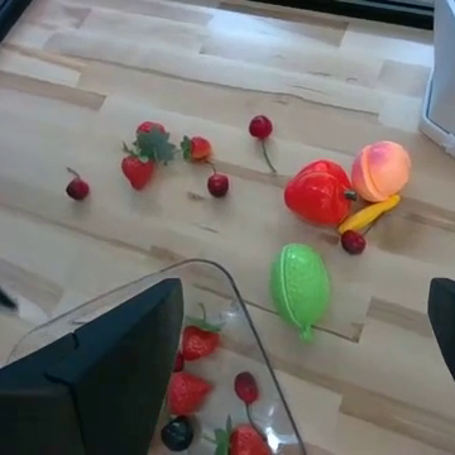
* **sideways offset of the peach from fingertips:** Right: 0.08 m.
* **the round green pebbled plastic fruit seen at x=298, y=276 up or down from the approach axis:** Down.
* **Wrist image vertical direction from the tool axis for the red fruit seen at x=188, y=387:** Down.
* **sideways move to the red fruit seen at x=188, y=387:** Left: 0.08 m.
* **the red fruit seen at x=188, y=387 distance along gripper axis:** 0.17 m.
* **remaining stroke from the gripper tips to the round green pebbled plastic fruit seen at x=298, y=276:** 0.20 m.
